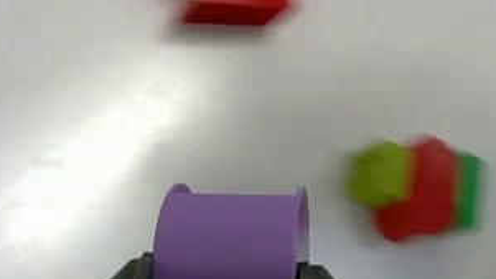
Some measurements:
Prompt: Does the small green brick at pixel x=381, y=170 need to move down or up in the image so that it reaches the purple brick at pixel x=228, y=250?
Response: down

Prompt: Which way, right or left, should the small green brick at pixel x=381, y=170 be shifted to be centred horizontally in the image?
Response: left

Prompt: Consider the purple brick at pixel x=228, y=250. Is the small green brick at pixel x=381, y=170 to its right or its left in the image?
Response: right

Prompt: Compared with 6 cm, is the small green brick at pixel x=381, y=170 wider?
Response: no

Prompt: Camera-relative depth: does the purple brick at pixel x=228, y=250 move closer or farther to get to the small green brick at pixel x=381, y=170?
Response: farther

